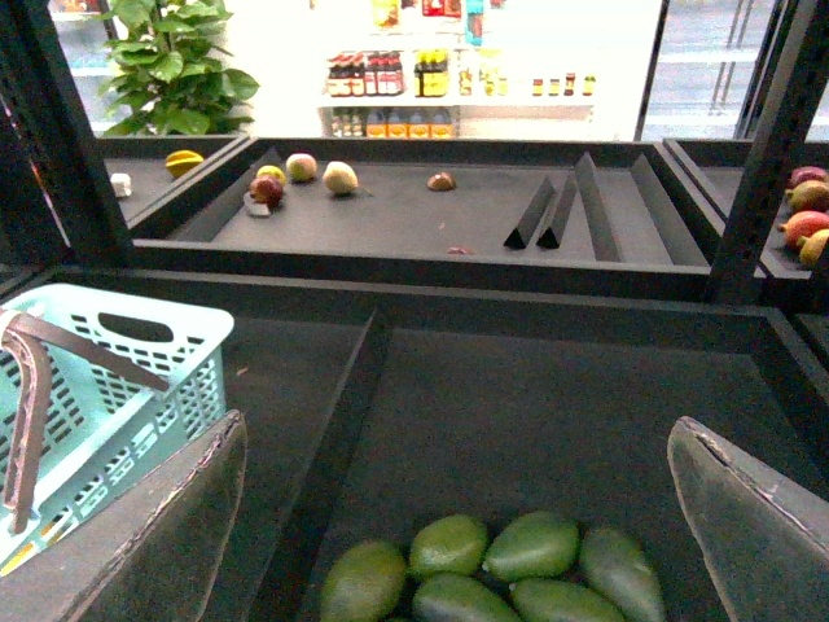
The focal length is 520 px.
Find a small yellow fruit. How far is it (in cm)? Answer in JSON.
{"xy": [268, 169], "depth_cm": 135.6}
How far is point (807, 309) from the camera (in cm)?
82.0
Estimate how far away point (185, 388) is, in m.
0.50
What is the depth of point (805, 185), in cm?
113.6
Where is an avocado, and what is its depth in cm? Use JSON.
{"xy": [364, 582], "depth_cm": 45.8}
